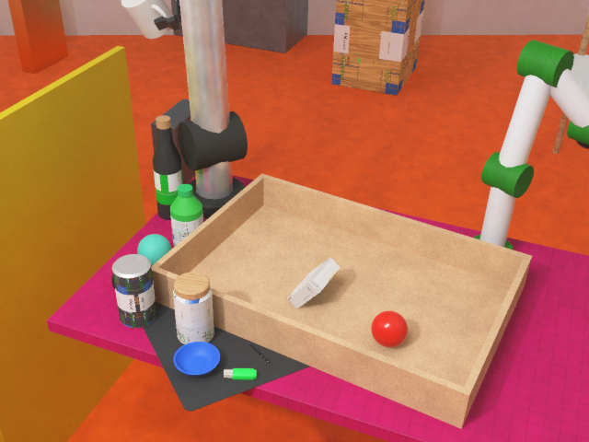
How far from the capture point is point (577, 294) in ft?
4.467

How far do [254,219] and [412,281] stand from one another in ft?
1.249

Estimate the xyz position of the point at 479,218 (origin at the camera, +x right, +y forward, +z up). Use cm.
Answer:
(71.4, 269.9, 0.9)

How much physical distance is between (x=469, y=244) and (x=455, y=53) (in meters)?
3.033

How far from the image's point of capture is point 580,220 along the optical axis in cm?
270.4

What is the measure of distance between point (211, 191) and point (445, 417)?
71.8cm

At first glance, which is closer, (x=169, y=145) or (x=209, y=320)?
(x=209, y=320)

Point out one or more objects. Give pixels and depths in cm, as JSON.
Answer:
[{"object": "ball", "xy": [154, 247], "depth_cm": 135.8}, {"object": "mug", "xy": [147, 16], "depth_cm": 157.6}]

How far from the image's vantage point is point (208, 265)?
140.2cm

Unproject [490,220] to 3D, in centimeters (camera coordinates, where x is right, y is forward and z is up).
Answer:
(38.5, 137.9, 0.1)

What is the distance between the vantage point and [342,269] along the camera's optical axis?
4.602 feet

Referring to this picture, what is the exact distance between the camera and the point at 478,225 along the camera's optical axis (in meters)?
2.662

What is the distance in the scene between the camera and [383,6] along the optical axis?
3417mm

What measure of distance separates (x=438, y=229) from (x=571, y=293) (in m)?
0.283

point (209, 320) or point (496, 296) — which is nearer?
point (209, 320)

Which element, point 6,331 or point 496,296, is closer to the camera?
point 496,296

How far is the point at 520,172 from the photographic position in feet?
4.241

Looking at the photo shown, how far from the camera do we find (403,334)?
119.2 centimetres
